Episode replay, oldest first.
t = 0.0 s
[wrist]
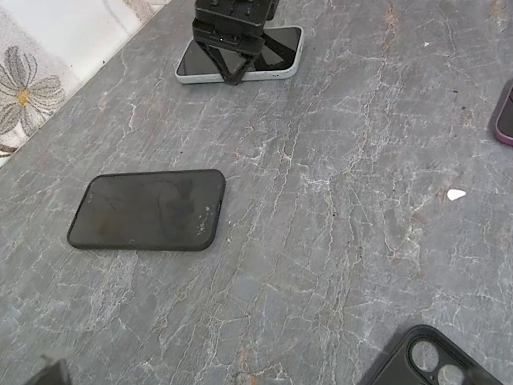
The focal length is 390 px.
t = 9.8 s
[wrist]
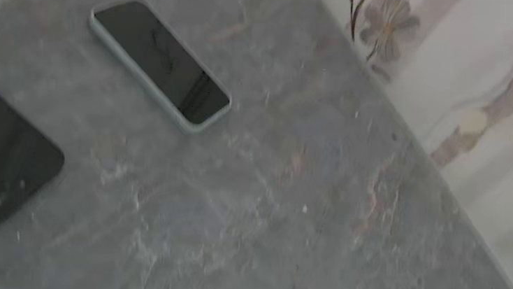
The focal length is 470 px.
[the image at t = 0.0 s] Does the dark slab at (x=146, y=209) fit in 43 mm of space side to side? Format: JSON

{"answer": false}

